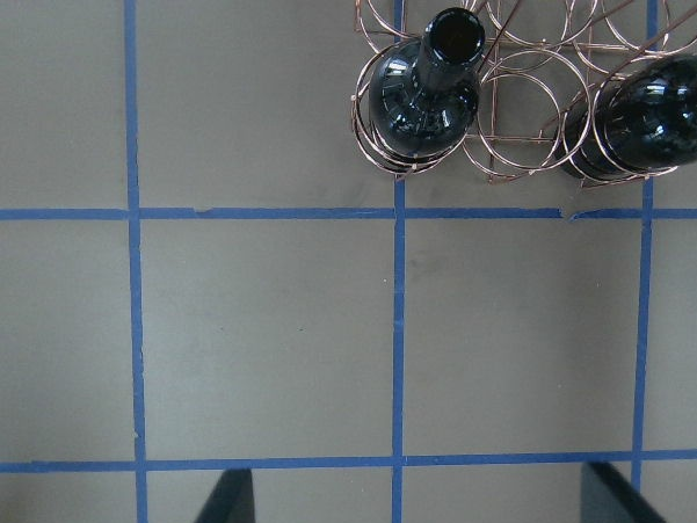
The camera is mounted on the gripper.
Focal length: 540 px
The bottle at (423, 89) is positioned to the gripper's right.
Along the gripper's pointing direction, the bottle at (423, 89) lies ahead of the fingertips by 155mm.
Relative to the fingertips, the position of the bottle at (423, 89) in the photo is higher.
